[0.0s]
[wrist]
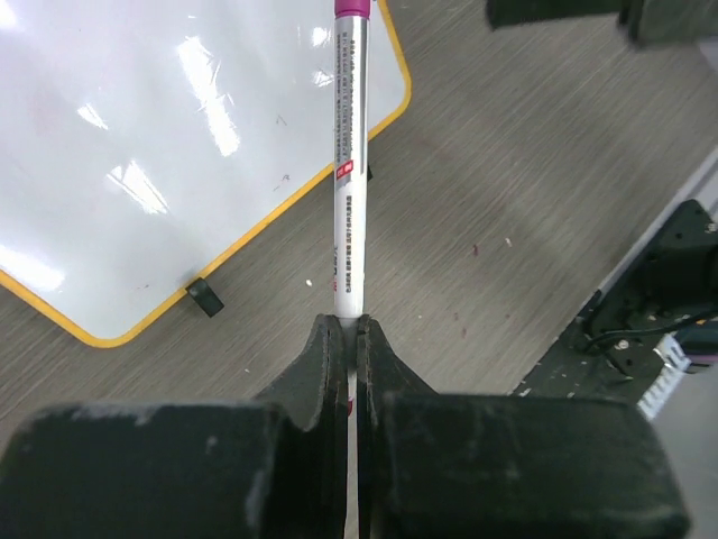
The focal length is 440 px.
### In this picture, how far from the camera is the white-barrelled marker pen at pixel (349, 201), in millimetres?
137

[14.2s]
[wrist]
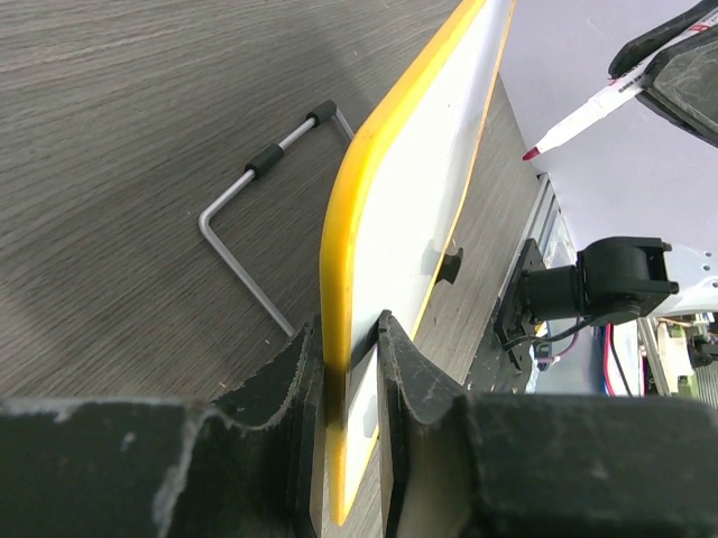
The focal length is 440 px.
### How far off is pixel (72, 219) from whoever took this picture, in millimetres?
173

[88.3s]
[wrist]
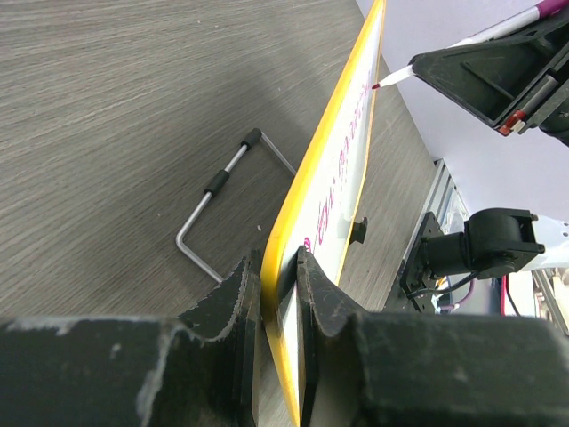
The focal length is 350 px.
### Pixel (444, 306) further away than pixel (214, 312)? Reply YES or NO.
YES

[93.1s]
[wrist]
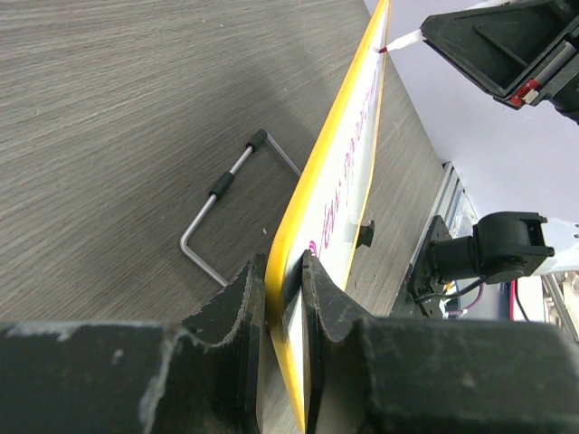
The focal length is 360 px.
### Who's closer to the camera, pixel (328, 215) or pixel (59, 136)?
pixel (328, 215)

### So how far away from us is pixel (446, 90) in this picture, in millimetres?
676

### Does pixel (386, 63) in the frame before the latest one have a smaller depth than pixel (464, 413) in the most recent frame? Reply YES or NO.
NO

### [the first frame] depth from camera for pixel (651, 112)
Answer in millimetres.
467

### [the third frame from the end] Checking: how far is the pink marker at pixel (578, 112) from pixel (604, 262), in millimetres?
327

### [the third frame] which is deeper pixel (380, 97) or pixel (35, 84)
pixel (380, 97)

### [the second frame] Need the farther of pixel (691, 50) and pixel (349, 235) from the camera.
pixel (691, 50)

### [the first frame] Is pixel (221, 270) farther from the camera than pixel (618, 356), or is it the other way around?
pixel (618, 356)

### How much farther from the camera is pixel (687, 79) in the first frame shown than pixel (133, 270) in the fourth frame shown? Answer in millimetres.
263

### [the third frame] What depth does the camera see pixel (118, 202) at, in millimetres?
230

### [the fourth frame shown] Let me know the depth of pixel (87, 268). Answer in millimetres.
205

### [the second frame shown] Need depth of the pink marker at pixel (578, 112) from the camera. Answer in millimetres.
182

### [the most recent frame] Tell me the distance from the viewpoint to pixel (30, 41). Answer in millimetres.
214

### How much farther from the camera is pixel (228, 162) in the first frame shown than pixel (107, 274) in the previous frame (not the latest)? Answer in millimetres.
72

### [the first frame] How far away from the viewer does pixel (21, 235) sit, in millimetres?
232

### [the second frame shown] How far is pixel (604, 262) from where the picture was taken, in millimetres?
459

